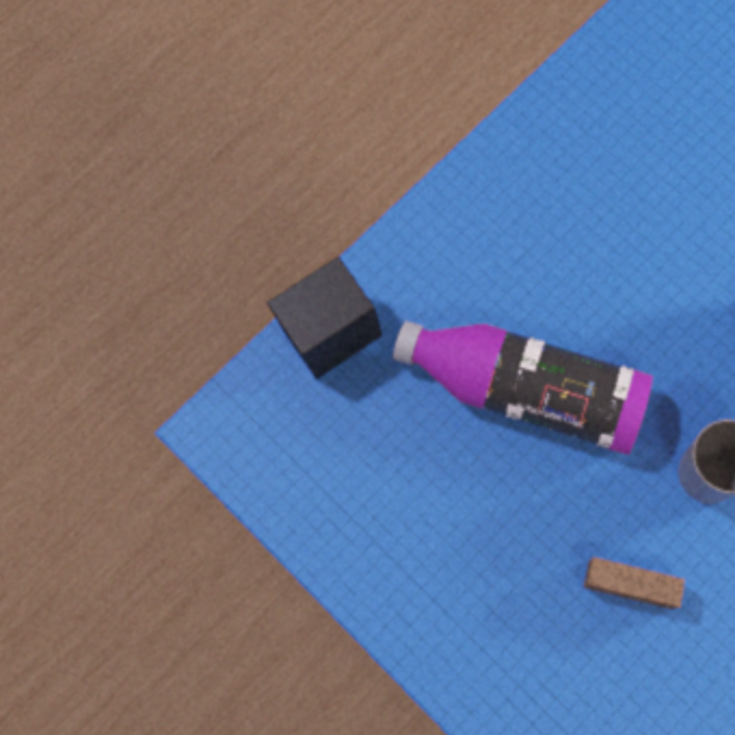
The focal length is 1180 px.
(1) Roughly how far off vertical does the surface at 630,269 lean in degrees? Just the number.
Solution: 90
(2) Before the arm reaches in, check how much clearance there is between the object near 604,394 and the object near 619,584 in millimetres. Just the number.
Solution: 76
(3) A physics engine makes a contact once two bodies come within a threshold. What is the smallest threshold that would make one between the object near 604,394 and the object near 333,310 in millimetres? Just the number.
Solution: 18
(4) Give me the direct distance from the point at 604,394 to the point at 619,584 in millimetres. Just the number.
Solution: 130
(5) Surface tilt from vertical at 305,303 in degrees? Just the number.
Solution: 90
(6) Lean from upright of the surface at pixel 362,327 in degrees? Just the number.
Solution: 1
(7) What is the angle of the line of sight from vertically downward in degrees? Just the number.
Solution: 15
